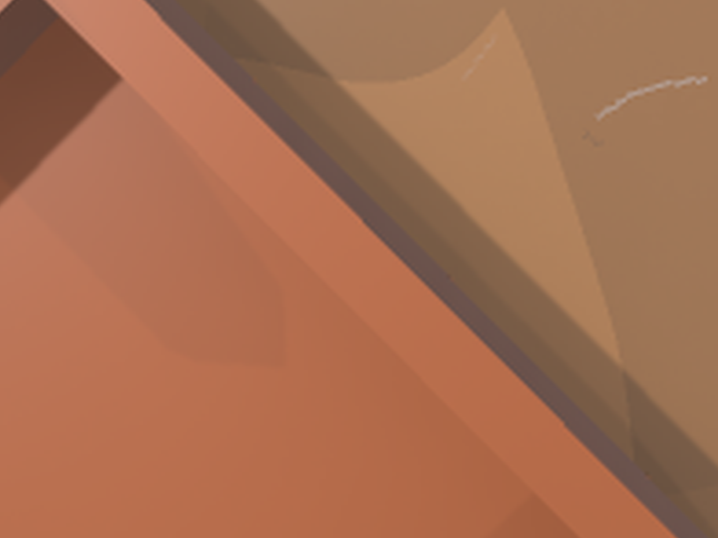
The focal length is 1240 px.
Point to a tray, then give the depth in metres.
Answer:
(20,495), 0.142 metres

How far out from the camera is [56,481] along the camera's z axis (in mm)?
141

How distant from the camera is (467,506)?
0.448 ft

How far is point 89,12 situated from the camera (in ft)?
0.388

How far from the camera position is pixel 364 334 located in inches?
5.32

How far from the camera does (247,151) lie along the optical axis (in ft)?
0.389

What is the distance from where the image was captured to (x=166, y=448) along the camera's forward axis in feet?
0.456
